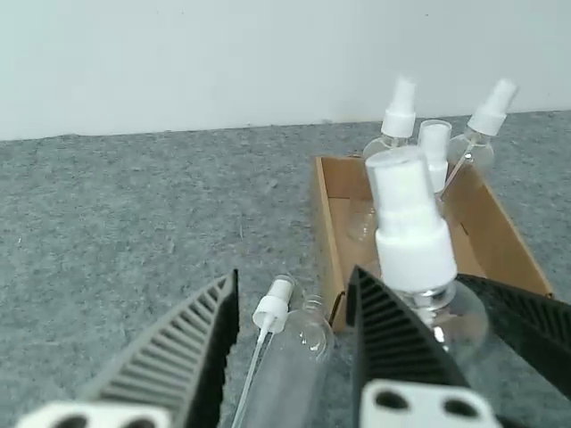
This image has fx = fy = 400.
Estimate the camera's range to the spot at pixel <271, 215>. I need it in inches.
15.5 inches

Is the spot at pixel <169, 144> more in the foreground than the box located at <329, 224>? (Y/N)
N

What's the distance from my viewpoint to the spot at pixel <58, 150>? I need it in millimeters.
441 millimeters

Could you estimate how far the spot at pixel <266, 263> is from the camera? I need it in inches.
13.7 inches

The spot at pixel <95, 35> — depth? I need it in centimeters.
39.9 centimeters

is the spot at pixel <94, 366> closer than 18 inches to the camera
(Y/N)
Y

